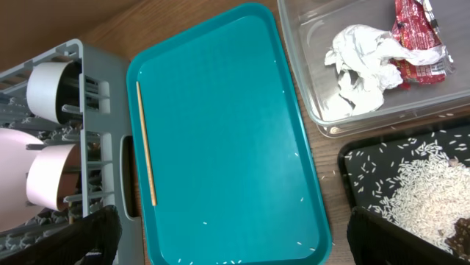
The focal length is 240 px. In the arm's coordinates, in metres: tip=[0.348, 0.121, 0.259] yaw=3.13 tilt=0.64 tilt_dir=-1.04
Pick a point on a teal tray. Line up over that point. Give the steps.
Teal tray: at (237, 213)
Where the gripper would land: (300, 174)
Gap right in the picture ≈ -0.095 m
Gap up in the picture ≈ -0.063 m
Picture right, in the arm's axes = (cos(yaw), sin(yaw)) = (cos(3.13), sin(3.13)) = (-1.000, 0.012)
Picture up, in the arm's axes = (-sin(yaw), cos(yaw)) = (-0.012, -1.000)
Move = gap right · picture right + gap up · picture up = -0.095 · (-1.000, 0.012) + (-0.063) · (-0.012, -1.000) = (0.096, 0.062) m
Goal = tip + move = (0.348, 0.121) + (0.096, 0.062) = (0.444, 0.183) m
Length of the move = √(0.096² + 0.062²) = 0.114 m
Already lined up (within 0.02 m)? 0.114 ≥ 0.02, so no
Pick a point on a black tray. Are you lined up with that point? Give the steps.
Black tray: at (456, 127)
Where the gripper would land: (300, 174)
Gap right in the picture ≈ 0.180 m
Gap up in the picture ≈ 0.059 m
Picture right, in the arm's axes = (cos(yaw), sin(yaw)) = (cos(3.13), sin(3.13)) = (-1.000, 0.012)
Picture up, in the arm's axes = (-sin(yaw), cos(yaw)) = (-0.012, -1.000)
Move = gap right · picture right + gap up · picture up = 0.180 · (-1.000, 0.012) + 0.059 · (-0.012, -1.000) = (-0.181, -0.057) m
Goal = tip + move = (0.348, 0.121) + (-0.181, -0.057) = (0.167, 0.064) m
Length of the move = √((-0.181)² + (-0.057)²) = 0.190 m
Lined up (within 0.02 m)? 0.190 ≥ 0.02, so no
